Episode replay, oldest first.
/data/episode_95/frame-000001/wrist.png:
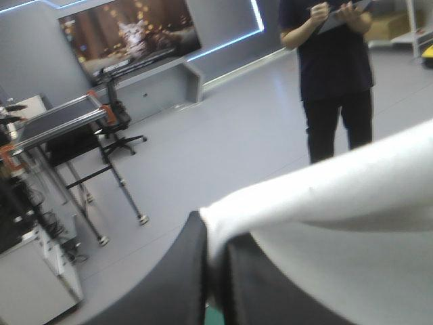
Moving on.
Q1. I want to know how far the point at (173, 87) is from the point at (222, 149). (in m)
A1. 1.93 m

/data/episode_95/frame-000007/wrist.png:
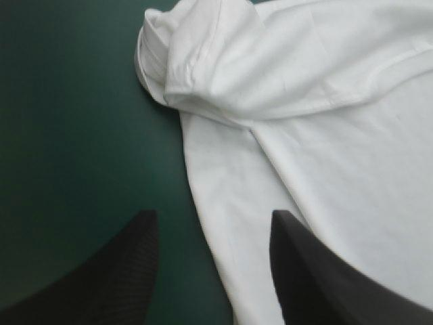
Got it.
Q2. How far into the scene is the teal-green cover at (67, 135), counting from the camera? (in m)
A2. 0.27 m

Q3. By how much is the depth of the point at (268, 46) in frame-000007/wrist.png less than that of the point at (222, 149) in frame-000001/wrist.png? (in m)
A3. 3.24 m

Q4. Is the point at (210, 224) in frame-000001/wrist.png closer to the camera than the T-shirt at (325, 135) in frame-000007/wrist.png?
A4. yes

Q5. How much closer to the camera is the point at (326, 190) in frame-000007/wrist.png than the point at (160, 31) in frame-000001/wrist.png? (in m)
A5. 4.33 m

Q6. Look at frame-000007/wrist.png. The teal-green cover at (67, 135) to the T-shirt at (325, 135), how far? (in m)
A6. 0.22 m

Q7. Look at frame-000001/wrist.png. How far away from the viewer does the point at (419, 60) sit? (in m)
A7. 3.92 m

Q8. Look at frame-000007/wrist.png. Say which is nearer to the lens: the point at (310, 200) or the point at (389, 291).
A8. the point at (389, 291)

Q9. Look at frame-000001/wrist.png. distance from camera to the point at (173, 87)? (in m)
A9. 5.07 m

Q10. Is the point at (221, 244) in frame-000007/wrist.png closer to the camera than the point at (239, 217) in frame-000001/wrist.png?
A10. no

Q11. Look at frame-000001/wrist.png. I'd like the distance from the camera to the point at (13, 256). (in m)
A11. 1.87 m

